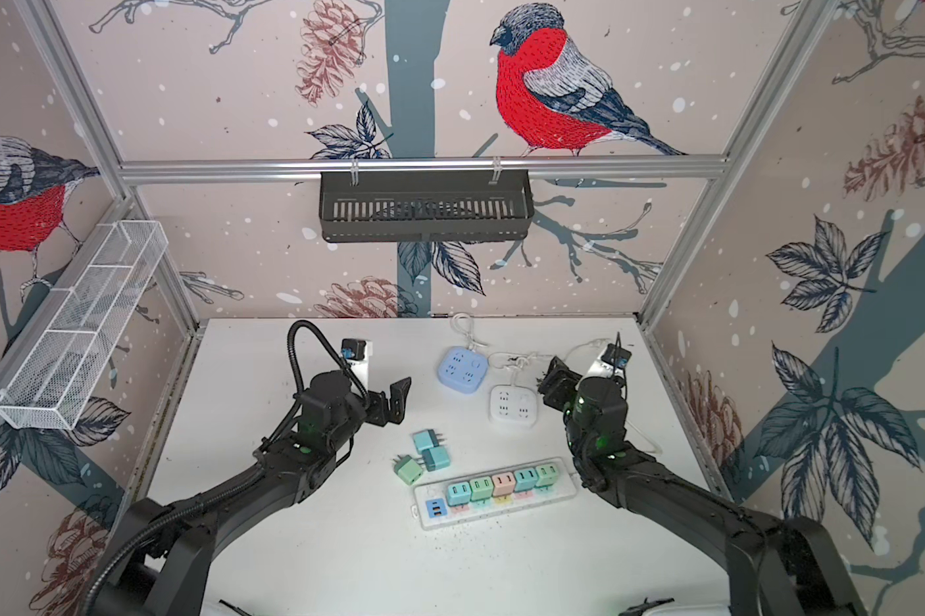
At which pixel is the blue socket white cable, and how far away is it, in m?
(470, 341), 1.165 m
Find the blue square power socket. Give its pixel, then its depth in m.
(460, 368), 1.089 m
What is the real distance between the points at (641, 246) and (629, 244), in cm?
2.9
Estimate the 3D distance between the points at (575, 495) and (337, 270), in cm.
72.8
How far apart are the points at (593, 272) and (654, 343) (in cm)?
26.5
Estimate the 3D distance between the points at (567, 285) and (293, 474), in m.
0.895
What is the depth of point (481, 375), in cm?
108.3
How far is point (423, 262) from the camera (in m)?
1.162
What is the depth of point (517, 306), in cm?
124.8
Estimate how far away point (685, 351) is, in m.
1.108
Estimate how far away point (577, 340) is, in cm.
117.6
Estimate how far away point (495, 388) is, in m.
1.059
